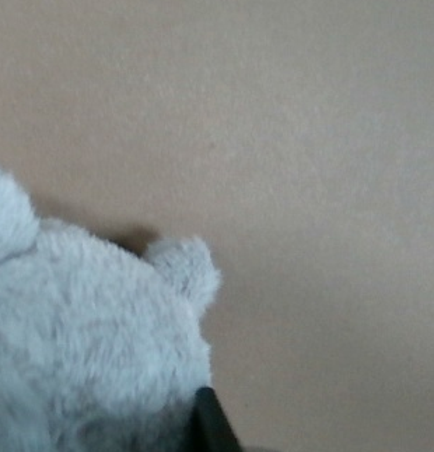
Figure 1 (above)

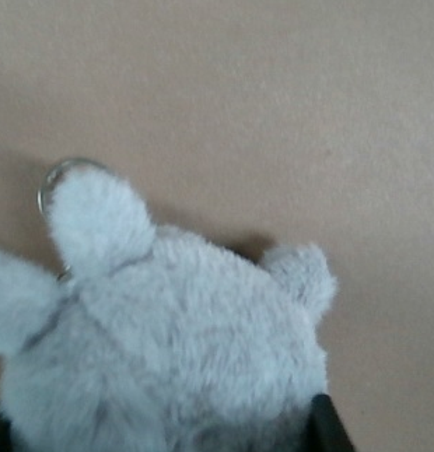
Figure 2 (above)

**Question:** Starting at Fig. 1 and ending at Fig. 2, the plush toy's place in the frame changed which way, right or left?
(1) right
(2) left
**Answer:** (1)

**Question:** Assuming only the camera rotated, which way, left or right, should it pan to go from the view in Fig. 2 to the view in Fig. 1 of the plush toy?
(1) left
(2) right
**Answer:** (2)

